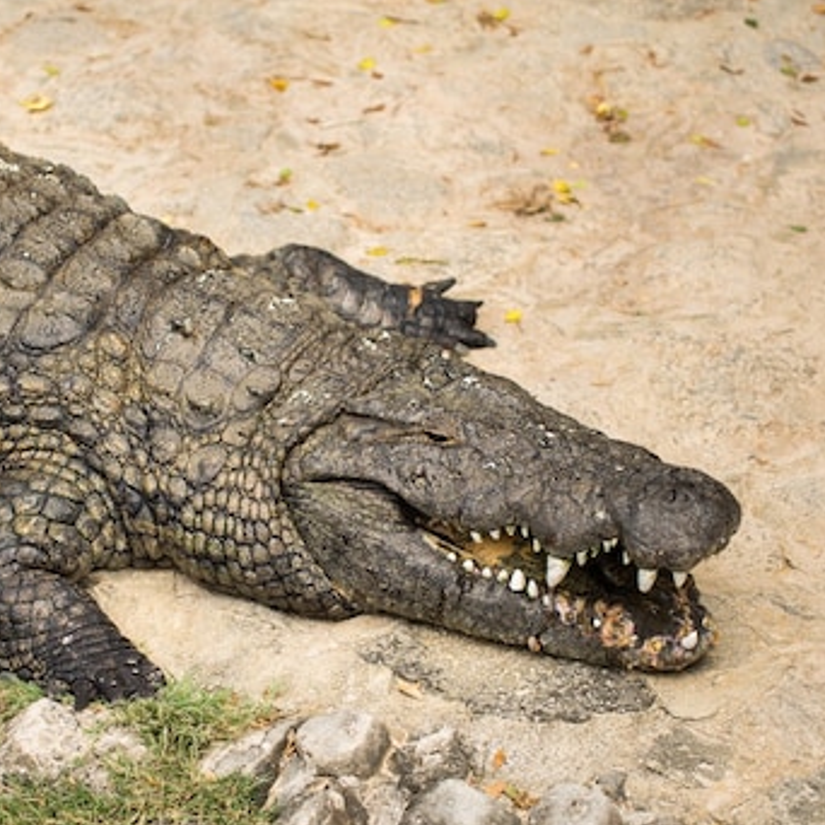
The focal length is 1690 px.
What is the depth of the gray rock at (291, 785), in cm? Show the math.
Opposite edges: (297, 754), (270, 811)
Actual span ≈ 17.0 cm
Span in pixels = √((297 − 270)² + (811 − 754)²) = 63 px
Depth = focal length × actual span / span in pixels = 1690 × 17.0 / 63 = 456.0 cm
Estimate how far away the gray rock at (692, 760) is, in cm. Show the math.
Opposite edges: (643, 756), (730, 756)
Actual span ≈ 23.9 cm
Span in pixels = 730 − 643 = 87 px
Depth = focal length × actual span / span in pixels = 1690 × 23.9 / 87 = 464.3 cm
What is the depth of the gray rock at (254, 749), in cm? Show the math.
Opposite edges: (200, 762), (298, 723)
Actual span ≈ 29.0 cm
Span in pixels = √((298 − 200)² + (762 − 723)²) = 105 px
Depth = focal length × actual span / span in pixels = 1690 × 29.0 / 105 = 466.8 cm
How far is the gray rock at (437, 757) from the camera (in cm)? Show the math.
Opposite edges: (393, 773), (472, 748)
Actual span ≈ 22.6 cm
Span in pixels = √((472 − 393)² + (773 − 748)²) = 83 px
Depth = focal length × actual span / span in pixels = 1690 × 22.6 / 83 = 460.2 cm
